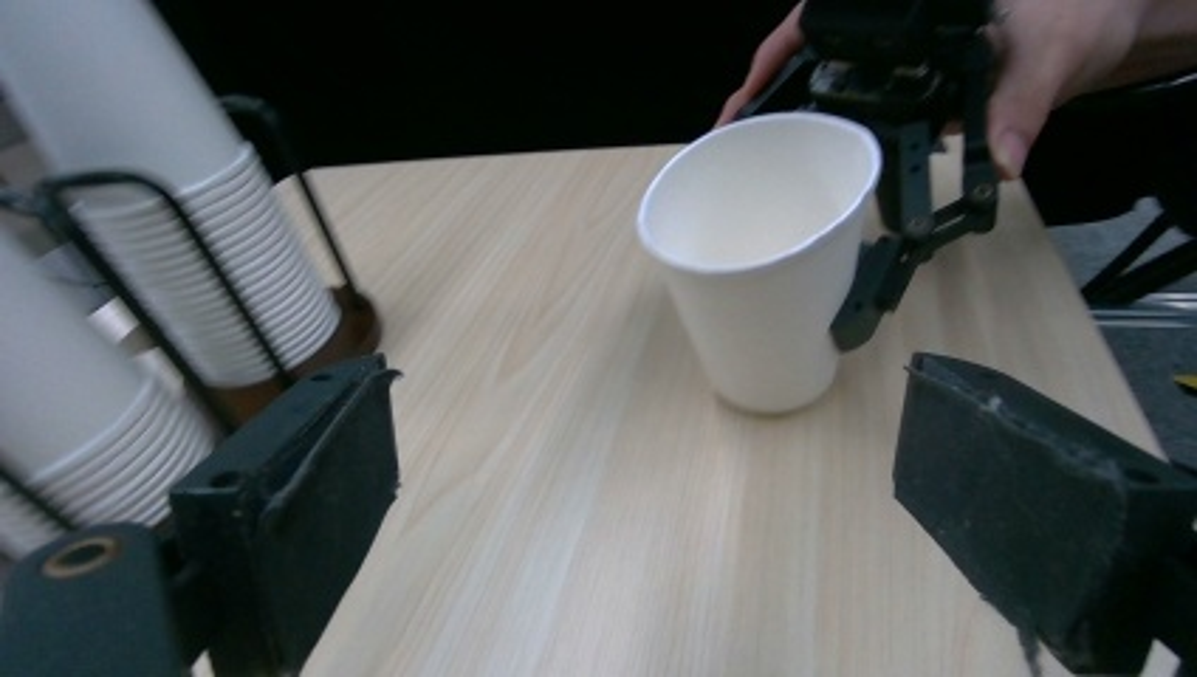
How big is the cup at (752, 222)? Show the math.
Actual span ≈ 11.3 cm
Endpoints: (716, 389), (776, 114)
Span in the image = sqrt((776 - 716)^2 + (389 - 114)^2) = 281 px
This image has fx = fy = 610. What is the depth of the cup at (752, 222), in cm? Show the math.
Distance = focal length * actual span / span in the image = 610 * 11.3 / 281 = 24.5 cm
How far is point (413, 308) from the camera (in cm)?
36.2
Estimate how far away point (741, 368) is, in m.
0.230
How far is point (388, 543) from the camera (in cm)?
23.4
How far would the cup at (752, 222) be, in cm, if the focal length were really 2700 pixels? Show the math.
Distance = focal length * actual span / span in the image = 2700 * 11.3 / 281 = 108.6 cm
